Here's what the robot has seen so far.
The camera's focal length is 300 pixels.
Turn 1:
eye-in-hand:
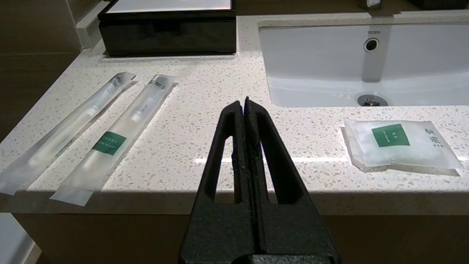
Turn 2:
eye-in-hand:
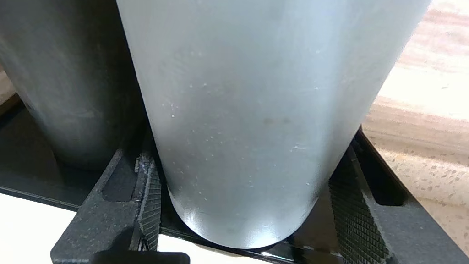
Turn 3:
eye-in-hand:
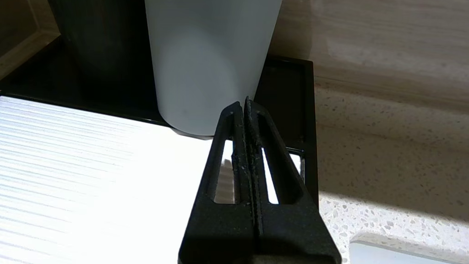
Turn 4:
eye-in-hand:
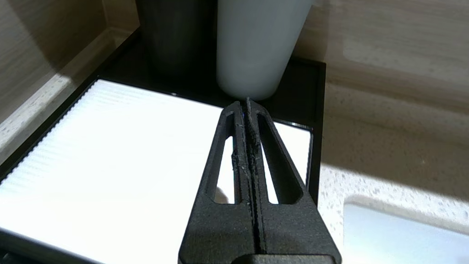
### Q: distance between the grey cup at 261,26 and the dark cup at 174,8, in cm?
6.8 cm

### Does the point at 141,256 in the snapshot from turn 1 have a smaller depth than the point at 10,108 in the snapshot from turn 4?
no

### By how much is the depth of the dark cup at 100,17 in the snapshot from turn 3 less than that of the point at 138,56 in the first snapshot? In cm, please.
32.1 cm

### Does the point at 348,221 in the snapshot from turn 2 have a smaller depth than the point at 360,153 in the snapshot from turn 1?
yes

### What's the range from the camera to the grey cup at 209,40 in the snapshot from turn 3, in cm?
13.6 cm

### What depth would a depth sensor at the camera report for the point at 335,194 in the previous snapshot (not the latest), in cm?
24.0 cm

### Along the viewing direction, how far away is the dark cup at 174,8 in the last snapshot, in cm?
22.1 cm

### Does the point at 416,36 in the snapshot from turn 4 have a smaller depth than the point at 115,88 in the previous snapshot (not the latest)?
no

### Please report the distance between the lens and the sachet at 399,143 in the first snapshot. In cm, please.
29.6 cm

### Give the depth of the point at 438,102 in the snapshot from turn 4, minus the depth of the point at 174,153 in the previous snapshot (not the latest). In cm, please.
16.6 cm

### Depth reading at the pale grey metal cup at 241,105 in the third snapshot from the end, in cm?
6.3 cm

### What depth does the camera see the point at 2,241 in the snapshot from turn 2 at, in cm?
11.3 cm

